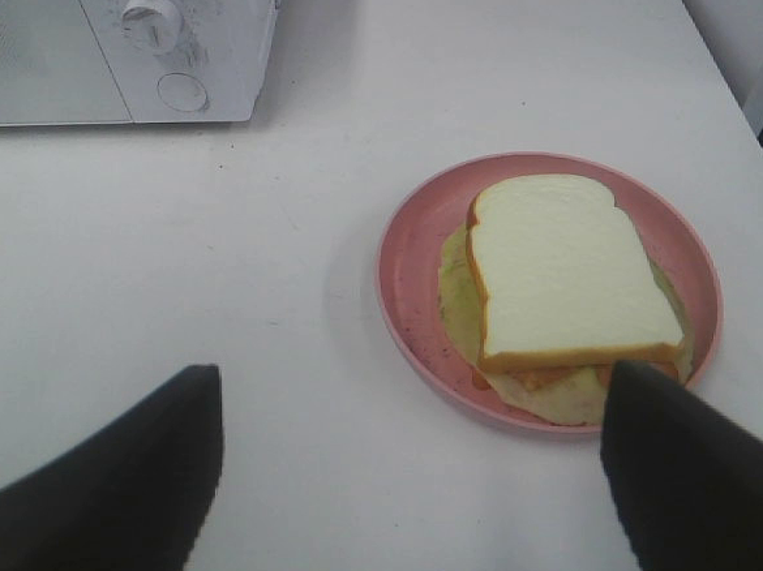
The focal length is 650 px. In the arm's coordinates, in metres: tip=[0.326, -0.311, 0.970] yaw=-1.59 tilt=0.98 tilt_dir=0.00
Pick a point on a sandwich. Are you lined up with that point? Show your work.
Sandwich: at (570, 279)
Where the gripper would land if it went straight down: below the picture
Error right in the picture: about 0.092 m
Error up in the picture: about 0.152 m
Picture right, in the arm's axes = (cos(yaw), sin(yaw)) = (cos(-1.59), sin(-1.59)) = (-0.019, -1.000)
Picture up, in the arm's axes = (-sin(yaw), cos(yaw)) = (1.000, -0.019)
Move = error right * picture right + error up * picture up = 0.092 * (-0.019, -1.000) + 0.152 * (1.000, -0.019) = (0.150, -0.095) m
Target = tip + move = (0.326, -0.311) + (0.150, -0.095) = (0.476, -0.406) m
Distance to move = sqrt(0.150^2 + (-0.095)^2) = 0.178 m
Lined up (within 0.02 m)? 0.178 >= 0.02, so no
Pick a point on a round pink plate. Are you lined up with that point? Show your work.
Round pink plate: at (420, 227)
Where the gripper would land if it went straight down: below the picture
Error right in the picture: about 0.008 m
Error up in the picture: about 0.223 m
Picture right, in the arm's axes = (cos(yaw), sin(yaw)) = (cos(-1.59), sin(-1.59)) = (-0.019, -1.000)
Picture up, in the arm's axes = (-sin(yaw), cos(yaw)) = (1.000, -0.019)
Move = error right * picture right + error up * picture up = 0.008 * (-0.019, -1.000) + 0.223 * (1.000, -0.019) = (0.223, -0.012) m
Target = tip + move = (0.326, -0.311) + (0.223, -0.012) = (0.549, -0.323) m
Distance to move = sqrt(0.223^2 + (-0.012)^2) = 0.223 m
Lined up (within 0.02 m)? 0.223 >= 0.02, so no
